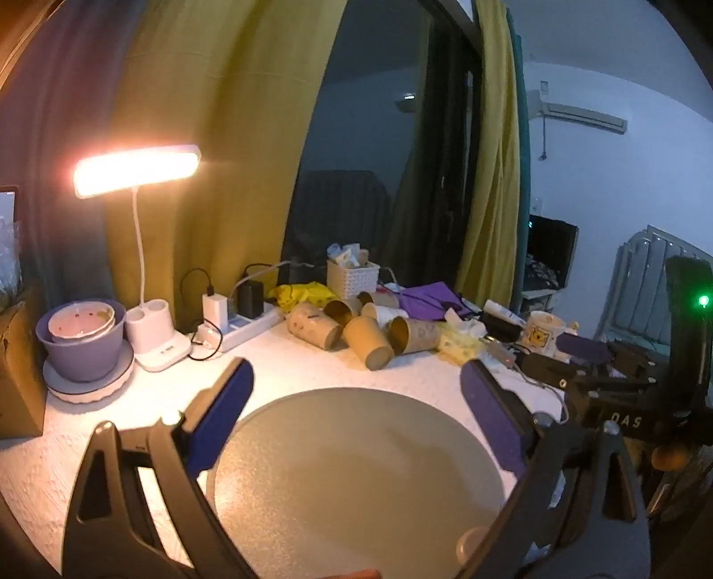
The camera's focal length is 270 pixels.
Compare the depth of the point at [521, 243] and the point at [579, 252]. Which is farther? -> The point at [579, 252]
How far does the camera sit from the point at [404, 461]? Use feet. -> 0.9 ft
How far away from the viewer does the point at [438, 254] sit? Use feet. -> 4.2 ft
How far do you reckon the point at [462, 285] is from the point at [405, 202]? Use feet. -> 1.6 ft
